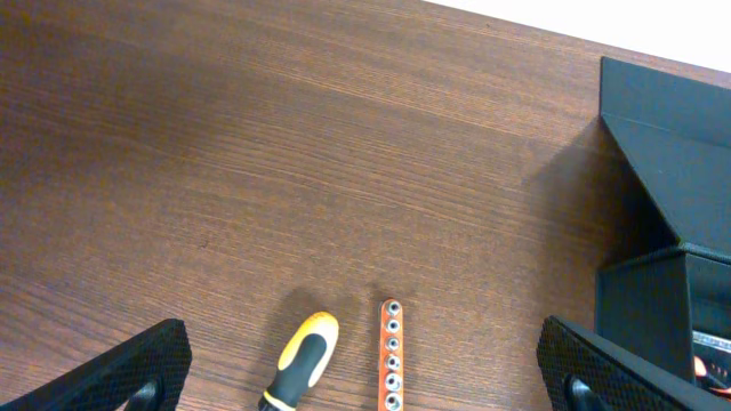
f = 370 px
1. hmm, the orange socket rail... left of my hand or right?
With the gripper as reference, the orange socket rail sits to the right.
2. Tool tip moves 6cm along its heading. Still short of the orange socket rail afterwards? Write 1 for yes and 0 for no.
1
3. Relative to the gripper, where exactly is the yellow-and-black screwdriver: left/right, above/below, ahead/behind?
The arm brings its fingertips to the yellow-and-black screwdriver by translating the gripper 4.1cm to the left, 12.6cm down and 10.7cm forward.
